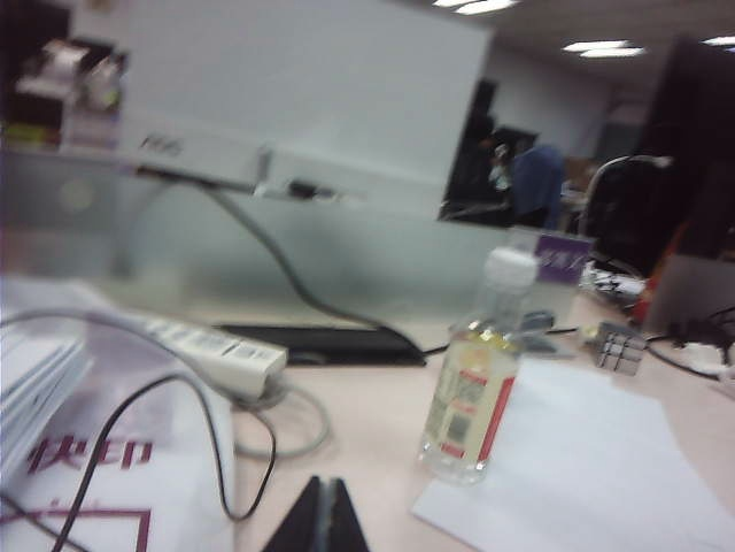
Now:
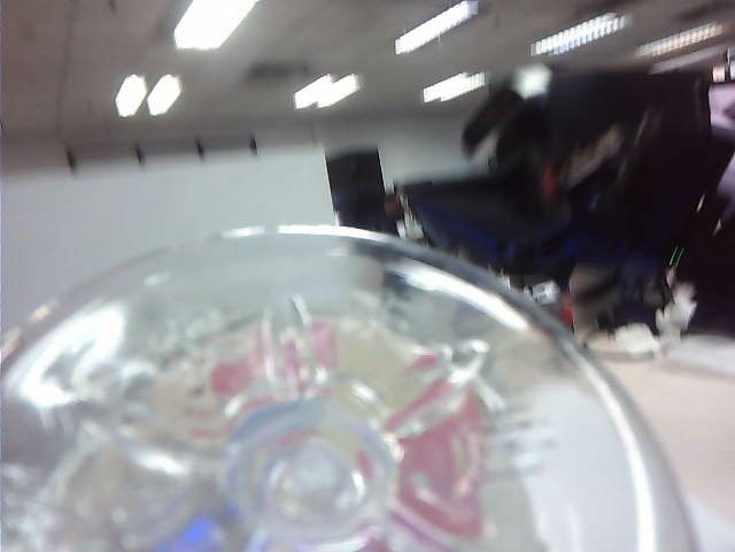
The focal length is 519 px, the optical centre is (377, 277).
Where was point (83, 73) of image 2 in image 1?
out of view
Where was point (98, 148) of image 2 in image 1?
out of view
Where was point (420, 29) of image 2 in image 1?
out of view
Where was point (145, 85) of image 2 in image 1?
out of view
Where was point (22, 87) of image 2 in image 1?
out of view
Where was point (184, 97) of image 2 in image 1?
out of view
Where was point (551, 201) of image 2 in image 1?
out of view
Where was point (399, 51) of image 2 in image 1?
out of view
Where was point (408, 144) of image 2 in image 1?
[527, 90]
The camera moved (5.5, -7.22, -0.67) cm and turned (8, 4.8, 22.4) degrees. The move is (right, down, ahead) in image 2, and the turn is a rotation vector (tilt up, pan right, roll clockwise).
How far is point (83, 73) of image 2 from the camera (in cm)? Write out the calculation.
In image 1: out of view, so can't triangulate
Estimated depth ≈ 420.8 cm
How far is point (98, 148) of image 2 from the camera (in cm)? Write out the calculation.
In image 1: out of view, so can't triangulate
Estimated depth ≈ 491.8 cm
